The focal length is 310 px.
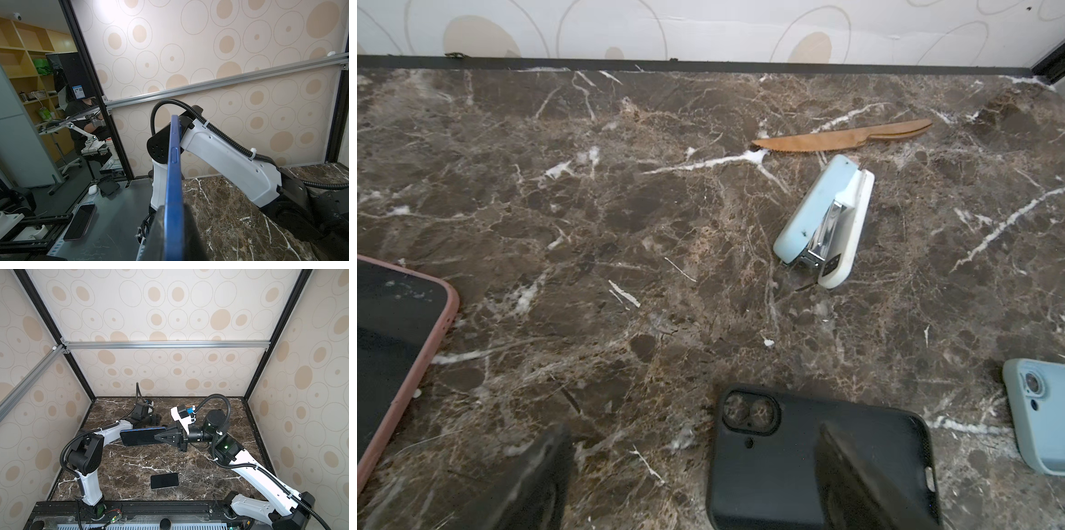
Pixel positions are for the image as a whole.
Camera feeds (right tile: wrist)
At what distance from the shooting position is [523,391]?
0.547ft

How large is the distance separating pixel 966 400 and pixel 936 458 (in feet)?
0.168

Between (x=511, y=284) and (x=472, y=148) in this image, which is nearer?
(x=511, y=284)

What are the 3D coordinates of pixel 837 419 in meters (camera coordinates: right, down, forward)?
(0.082, 0.095, 0.206)

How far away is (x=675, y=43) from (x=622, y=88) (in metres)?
0.089

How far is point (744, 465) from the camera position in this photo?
0.182 m

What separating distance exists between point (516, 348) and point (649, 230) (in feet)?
0.355

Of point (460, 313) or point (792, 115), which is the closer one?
point (460, 313)

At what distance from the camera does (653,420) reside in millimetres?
180

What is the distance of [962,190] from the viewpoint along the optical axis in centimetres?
32.9

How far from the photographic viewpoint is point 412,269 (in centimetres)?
17.3

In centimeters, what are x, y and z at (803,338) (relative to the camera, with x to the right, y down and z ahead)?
(6.5, 4.9, 22.4)

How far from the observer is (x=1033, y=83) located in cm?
44.9

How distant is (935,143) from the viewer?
345mm

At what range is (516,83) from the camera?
0.234m

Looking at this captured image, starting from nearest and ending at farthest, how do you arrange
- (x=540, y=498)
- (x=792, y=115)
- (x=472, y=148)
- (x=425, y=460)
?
1. (x=540, y=498)
2. (x=425, y=460)
3. (x=472, y=148)
4. (x=792, y=115)

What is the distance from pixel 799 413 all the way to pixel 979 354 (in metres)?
0.170
